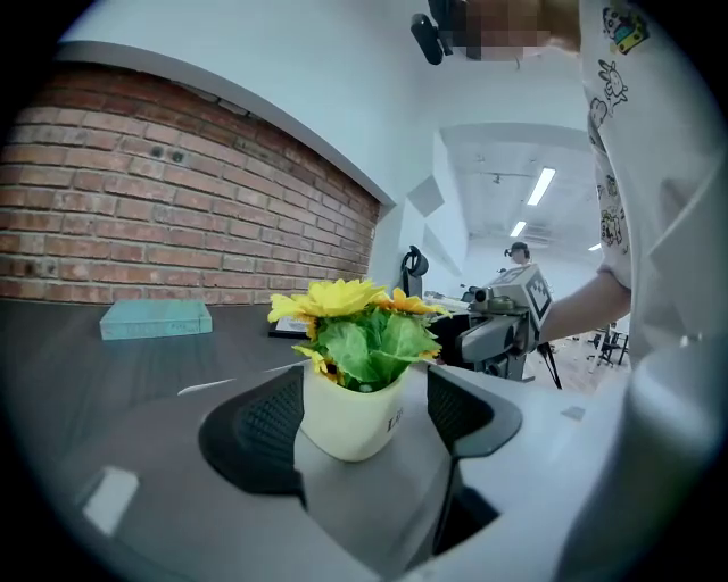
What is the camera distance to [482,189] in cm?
273.7

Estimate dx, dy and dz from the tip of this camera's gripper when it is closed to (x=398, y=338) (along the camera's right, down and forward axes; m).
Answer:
(0.022, -0.007, 0.042)

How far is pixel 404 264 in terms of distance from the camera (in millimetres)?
1061

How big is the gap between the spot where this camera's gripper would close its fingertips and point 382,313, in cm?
5.9

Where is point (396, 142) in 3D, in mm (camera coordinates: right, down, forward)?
(190, -922, 884)

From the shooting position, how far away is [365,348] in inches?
5.45

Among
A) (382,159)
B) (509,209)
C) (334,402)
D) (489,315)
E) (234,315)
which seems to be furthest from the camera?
(509,209)

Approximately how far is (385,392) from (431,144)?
4.323 feet

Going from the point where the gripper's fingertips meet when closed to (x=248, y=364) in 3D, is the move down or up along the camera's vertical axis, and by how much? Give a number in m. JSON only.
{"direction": "down", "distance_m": 0.079}

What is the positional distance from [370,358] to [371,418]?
5.5 centimetres

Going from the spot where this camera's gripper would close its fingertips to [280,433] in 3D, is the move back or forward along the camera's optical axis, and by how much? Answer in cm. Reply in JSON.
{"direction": "back", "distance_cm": 5.3}

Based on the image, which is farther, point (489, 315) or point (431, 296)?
point (431, 296)

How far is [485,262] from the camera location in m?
4.420

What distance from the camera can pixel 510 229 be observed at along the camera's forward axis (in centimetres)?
398.0

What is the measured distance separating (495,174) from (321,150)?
3.224m

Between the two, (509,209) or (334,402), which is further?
(509,209)

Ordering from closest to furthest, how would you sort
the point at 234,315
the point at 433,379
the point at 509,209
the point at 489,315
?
1. the point at 433,379
2. the point at 489,315
3. the point at 234,315
4. the point at 509,209

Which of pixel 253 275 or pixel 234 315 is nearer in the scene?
pixel 234 315

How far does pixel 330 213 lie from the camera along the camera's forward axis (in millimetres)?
781

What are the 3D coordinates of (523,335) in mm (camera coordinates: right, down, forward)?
(182, 56, 153)

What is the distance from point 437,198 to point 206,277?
4.492ft

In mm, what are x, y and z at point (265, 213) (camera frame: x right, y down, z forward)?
(-364, -271, 538)

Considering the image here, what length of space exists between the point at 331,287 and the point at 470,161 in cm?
331.5

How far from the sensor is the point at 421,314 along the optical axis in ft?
0.567

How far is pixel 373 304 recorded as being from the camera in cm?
15.5

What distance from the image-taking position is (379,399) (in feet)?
0.416

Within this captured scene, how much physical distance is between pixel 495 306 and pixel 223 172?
0.753 metres
